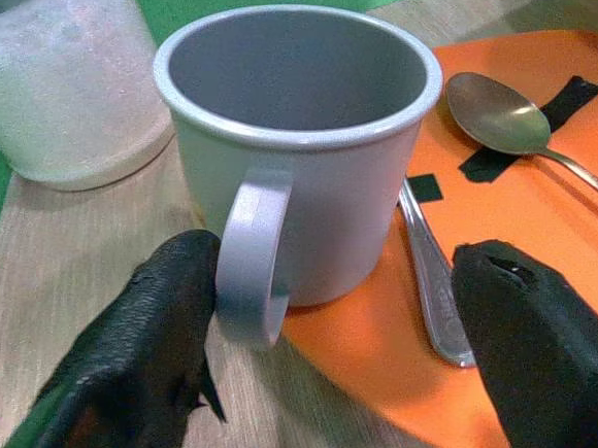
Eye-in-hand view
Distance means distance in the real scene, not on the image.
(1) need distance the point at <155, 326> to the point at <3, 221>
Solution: 202 mm.
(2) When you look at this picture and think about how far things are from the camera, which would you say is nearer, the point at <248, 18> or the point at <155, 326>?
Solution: The point at <155, 326>.
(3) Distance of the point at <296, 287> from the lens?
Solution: 143 mm.
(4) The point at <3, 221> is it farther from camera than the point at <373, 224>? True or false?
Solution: True.
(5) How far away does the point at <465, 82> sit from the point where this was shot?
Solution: 228 mm.
